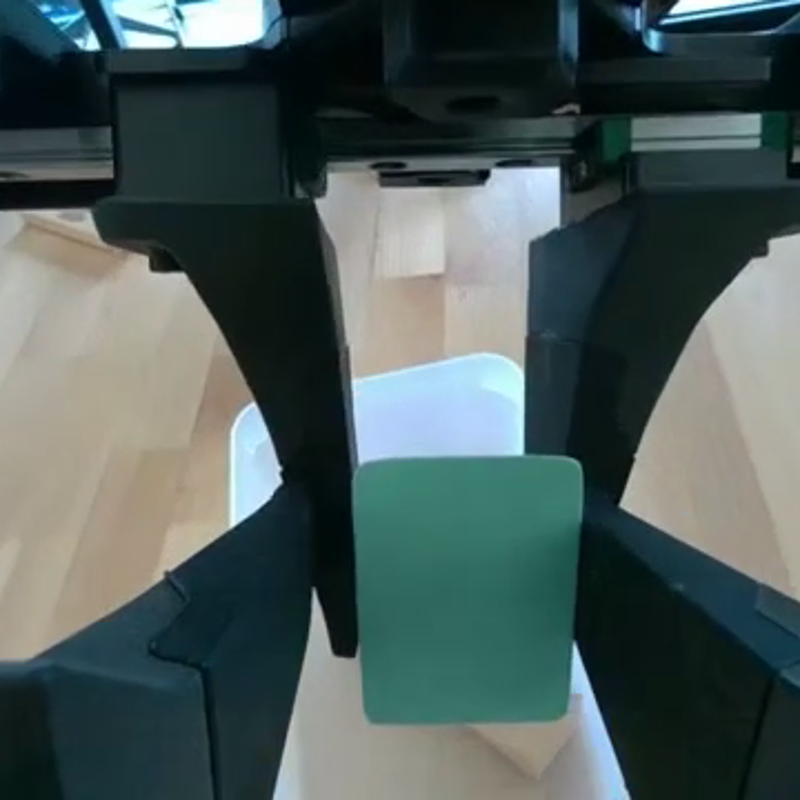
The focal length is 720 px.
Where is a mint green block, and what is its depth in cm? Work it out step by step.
Position in the image: (467, 583)
Endpoints: (356, 590), (574, 590)
Size in the image = 574 - 356 = 218 px
Physical size ≈ 3.0 cm
Distance = focal length * physical size / size in the image = 720 * 3.0 / 218 = 9.9 cm
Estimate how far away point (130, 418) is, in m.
0.43
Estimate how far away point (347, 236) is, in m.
0.50
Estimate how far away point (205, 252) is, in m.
0.10
